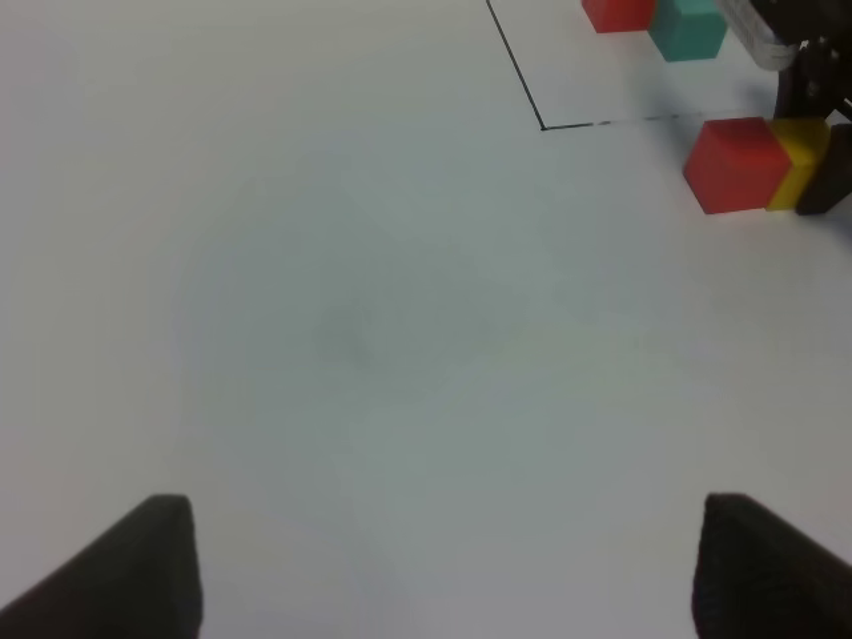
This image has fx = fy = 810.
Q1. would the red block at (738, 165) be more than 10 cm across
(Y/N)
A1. N

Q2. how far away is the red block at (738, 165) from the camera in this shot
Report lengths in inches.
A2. It's about 18.8 in away.

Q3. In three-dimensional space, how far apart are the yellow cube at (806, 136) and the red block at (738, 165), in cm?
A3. Roughly 4.4 cm.

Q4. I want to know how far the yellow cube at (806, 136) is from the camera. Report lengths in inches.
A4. Close to 18.8 in.

